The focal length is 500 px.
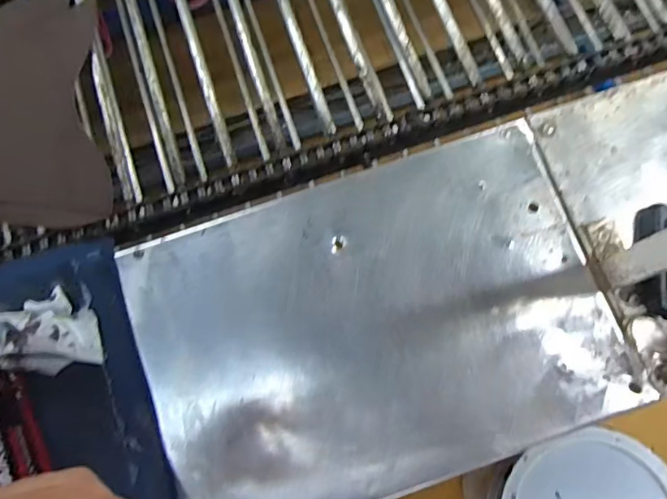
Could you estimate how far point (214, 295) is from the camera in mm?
488

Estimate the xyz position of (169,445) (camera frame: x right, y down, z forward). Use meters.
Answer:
(-0.148, 0.177, 0.453)

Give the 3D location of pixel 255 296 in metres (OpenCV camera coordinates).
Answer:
(-0.075, 0.046, 0.485)

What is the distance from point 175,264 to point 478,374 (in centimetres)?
31.1

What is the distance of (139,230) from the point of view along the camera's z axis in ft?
1.77

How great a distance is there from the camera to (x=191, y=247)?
19.83 inches

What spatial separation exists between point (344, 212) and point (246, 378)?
0.19 meters

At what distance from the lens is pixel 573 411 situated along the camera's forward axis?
17.24 inches

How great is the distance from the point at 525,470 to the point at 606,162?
520 millimetres

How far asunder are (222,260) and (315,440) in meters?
0.19

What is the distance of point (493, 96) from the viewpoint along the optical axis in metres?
0.54

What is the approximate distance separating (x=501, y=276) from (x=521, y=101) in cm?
20.6

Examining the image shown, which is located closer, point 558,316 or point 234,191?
point 558,316

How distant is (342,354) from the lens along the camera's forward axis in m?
0.47

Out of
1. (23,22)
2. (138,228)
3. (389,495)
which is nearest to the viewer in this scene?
(389,495)

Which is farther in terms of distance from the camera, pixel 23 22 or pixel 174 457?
pixel 23 22

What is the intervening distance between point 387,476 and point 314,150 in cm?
33.1

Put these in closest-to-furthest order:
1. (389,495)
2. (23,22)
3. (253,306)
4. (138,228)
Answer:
1. (389,495)
2. (253,306)
3. (138,228)
4. (23,22)

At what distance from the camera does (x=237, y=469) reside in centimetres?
45.0

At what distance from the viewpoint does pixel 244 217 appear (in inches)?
19.85

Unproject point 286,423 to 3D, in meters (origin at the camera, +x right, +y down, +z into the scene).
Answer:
(-0.043, 0.161, 0.459)

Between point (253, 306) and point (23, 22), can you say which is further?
point (23, 22)

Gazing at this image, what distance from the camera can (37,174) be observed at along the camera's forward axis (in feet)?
2.00
